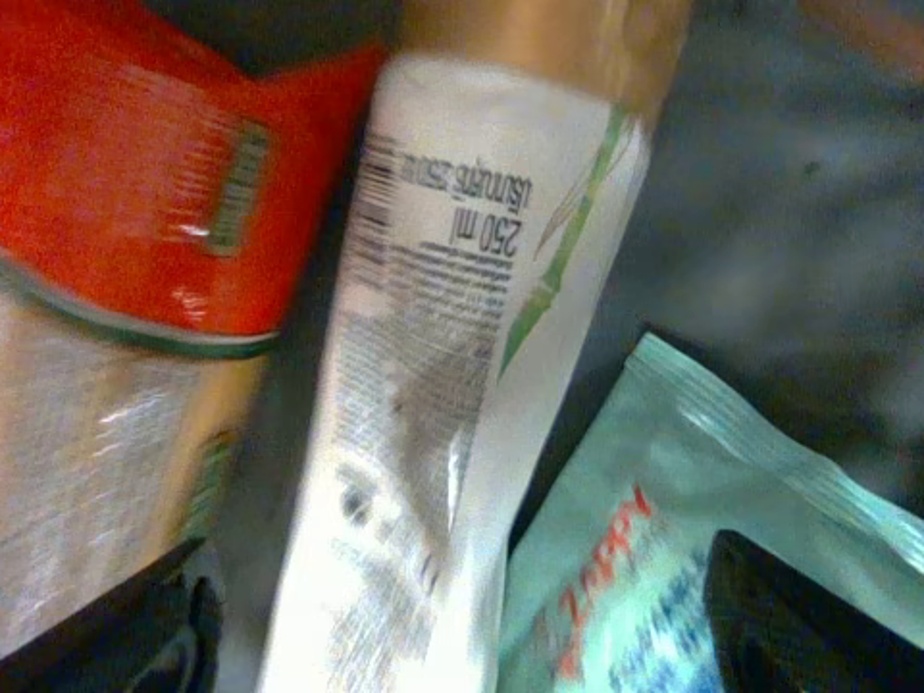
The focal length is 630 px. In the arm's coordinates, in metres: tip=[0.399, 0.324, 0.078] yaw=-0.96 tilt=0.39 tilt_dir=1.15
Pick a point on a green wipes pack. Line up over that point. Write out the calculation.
Green wipes pack: pixel (686, 470)
Going straight down, the gripper lands at: (478, 535)
Gap right in the image: about 0.037 m
Gap up in the image: about 0.004 m
Image right, in the arm's axes = (cos(yaw), sin(yaw)) = (cos(-0.96), sin(-0.96)) = (0.574, -0.819)
Image up, in the arm's axes = (-sin(yaw), cos(yaw)) = (0.819, 0.574)
Move = gap right * image right + gap up * image up = 0.037 * (0.574, -0.819) + 0.004 * (0.819, 0.574) = (0.025, -0.028) m
New position = tip + move = (0.399, 0.324) + (0.025, -0.028) = (0.424, 0.296) m
Length of the move = sqrt(0.025^2 + (-0.028)^2) = 0.038 m
Already lined up (within 0.02 m)? 0.038 >= 0.02, so no
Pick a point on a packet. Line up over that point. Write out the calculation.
Packet: pixel (126, 174)
Going straight down, the gripper lands at: (478, 535)
Gap right in the image: about -0.062 m
Gap up in the image: about 0.061 m
Image right, in the arm's axes = (cos(yaw), sin(yaw)) = (cos(-0.96), sin(-0.96)) = (0.574, -0.819)
Image up, in the arm's axes = (-sin(yaw), cos(yaw)) = (0.819, 0.574)
Move = gap right * image right + gap up * image up = -0.062 * (0.574, -0.819) + 0.061 * (0.819, 0.574) = (0.014, 0.086) m
New position = tip + move = (0.399, 0.324) + (0.014, 0.086) = (0.413, 0.410) m
Length of the move = sqrt(0.014^2 + 0.086^2) = 0.087 m
Already lined up (within 0.02 m)? 0.087 >= 0.02, so no
